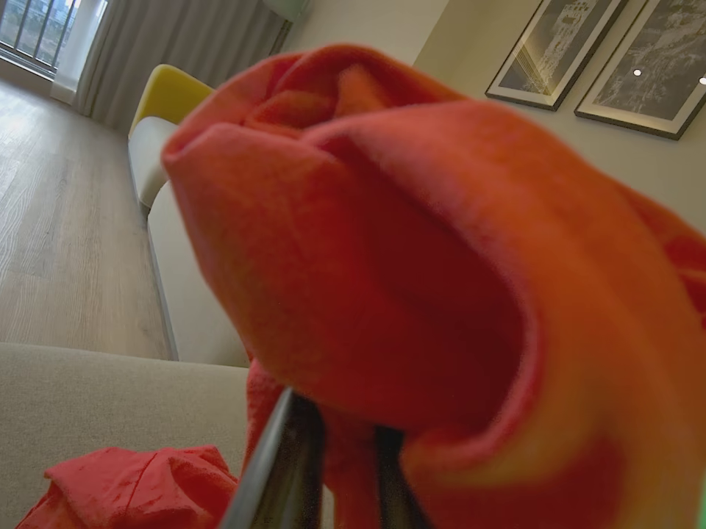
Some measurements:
- How far into the scene is the surface at (37, 48), counting from the camera?
(1) 5.16 m
(2) 1.28 m
(3) 2.57 m
- (3) 2.57 m
- Nearer to camera: the surface at (540, 24), or the surface at (318, 20)?
(1) the surface at (318, 20)
(2) the surface at (540, 24)
- (2) the surface at (540, 24)
- Determine whether the surface at (617, 73) is positioned at a distance of less than 2.9 m from the camera.
(1) No
(2) Yes
- (2) Yes
- how far between the surface at (1, 191) and the surface at (318, 20)
(1) 1.32 m
(2) 2.62 m
(3) 5.21 m
- (2) 2.62 m
- Of the surface at (699, 144) and the surface at (93, 436), which has the smaller depth?
(1) the surface at (93, 436)
(2) the surface at (699, 144)
- (1) the surface at (93, 436)
- Estimate the camera's range to the surface at (1, 191).
(1) 2.63 m
(2) 3.85 m
(3) 1.22 m
(4) 1.79 m
- (3) 1.22 m
